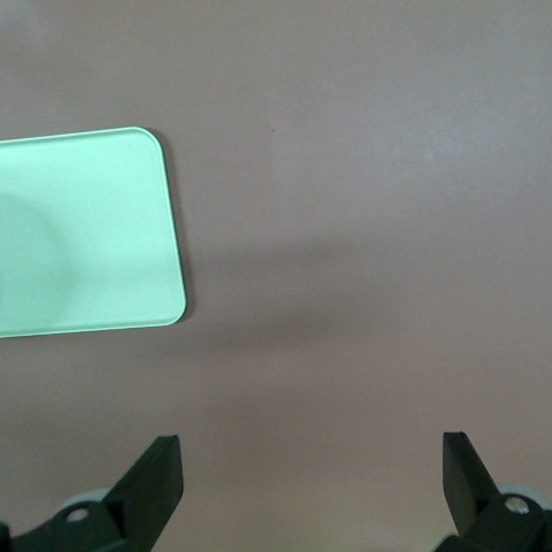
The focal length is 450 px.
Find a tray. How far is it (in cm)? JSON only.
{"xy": [75, 247], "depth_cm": 60.8}
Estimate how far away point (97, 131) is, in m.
0.57
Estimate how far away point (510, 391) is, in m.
0.62
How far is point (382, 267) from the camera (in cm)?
59.2
